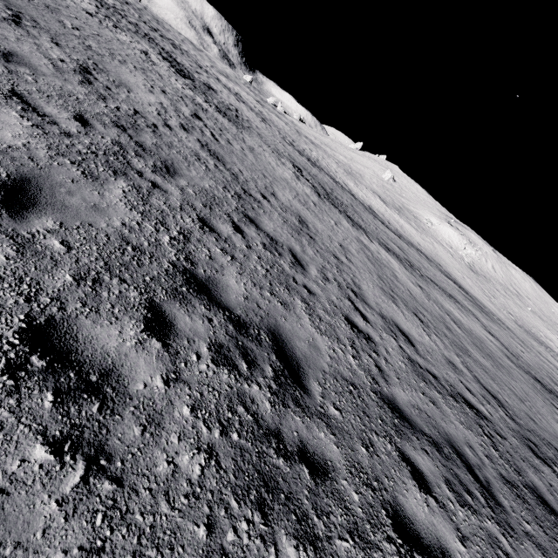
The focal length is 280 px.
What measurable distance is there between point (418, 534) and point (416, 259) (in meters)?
25.7

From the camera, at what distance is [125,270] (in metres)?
3.58

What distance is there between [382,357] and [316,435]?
3.57 metres

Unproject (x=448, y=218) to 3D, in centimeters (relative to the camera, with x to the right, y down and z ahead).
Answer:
(4061, -1451, 6681)

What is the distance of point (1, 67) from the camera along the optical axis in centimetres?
577

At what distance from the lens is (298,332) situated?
506 cm

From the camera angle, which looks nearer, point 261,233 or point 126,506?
point 126,506

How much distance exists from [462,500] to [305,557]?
3267mm

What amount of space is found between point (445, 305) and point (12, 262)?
1919cm

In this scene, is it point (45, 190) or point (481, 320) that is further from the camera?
point (481, 320)

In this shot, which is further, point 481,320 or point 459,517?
point 481,320

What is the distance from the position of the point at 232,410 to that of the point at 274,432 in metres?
0.54

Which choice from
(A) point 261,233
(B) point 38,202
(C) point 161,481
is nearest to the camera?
(C) point 161,481

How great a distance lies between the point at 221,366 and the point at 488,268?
213ft

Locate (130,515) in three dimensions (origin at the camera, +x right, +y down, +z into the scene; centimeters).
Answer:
(-97, 155, 183)

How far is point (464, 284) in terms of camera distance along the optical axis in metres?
36.5

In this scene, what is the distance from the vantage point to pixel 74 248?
3.34 m

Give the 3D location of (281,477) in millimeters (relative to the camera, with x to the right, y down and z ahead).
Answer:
(21, 1906, 2682)

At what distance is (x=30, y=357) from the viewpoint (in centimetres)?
219

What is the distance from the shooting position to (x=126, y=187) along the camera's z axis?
525 centimetres

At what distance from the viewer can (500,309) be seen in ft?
128

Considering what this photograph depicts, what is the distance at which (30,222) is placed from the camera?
3238 millimetres

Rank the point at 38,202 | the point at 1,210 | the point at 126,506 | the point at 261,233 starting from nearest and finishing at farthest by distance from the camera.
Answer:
the point at 126,506 → the point at 1,210 → the point at 38,202 → the point at 261,233
